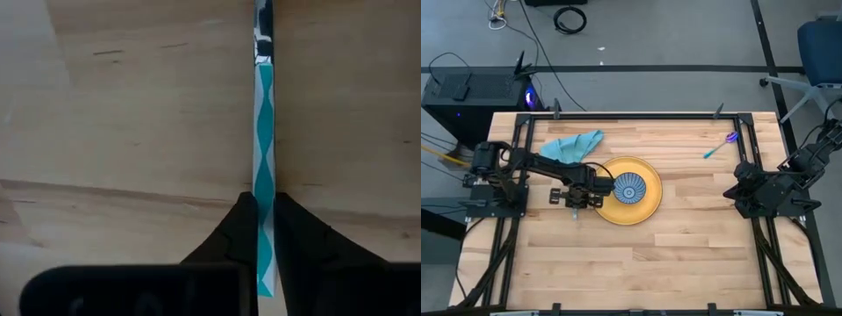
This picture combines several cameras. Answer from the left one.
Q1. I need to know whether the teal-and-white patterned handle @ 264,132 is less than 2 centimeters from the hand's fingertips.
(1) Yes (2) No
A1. 2

